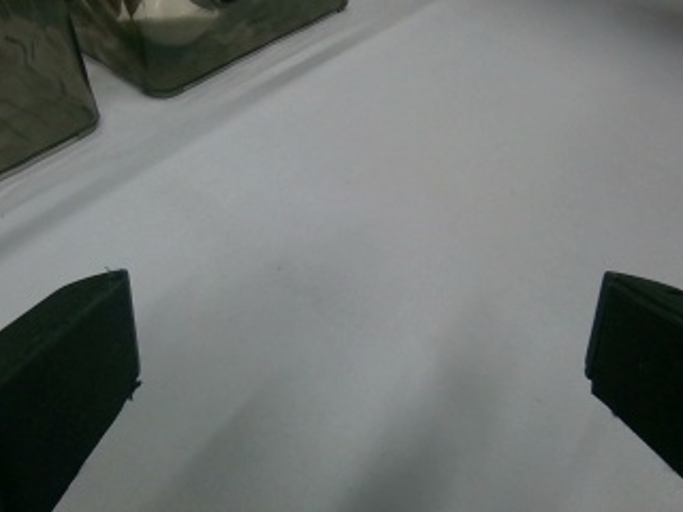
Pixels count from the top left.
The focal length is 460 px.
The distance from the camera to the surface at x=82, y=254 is 14.5 cm.
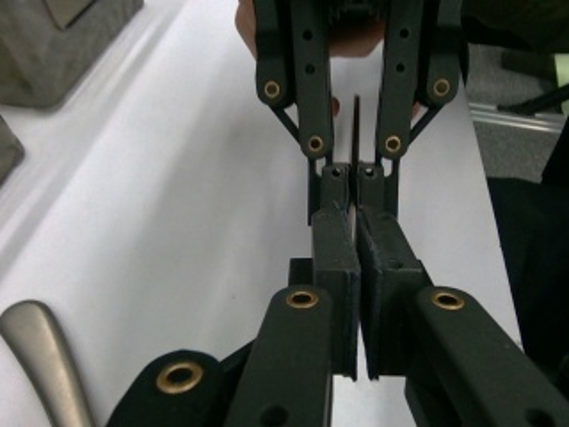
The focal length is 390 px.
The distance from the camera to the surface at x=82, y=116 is 24.2 cm.
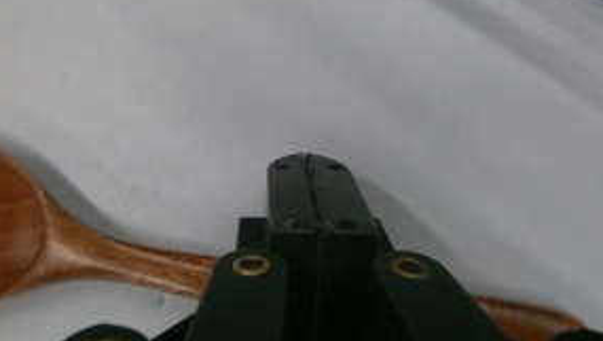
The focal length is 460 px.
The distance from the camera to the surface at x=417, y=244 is 10.8 cm.
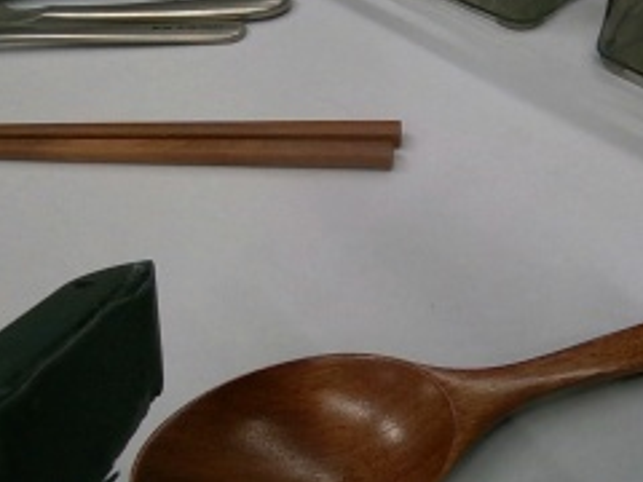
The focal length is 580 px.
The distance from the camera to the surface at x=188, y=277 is 16.6 cm.
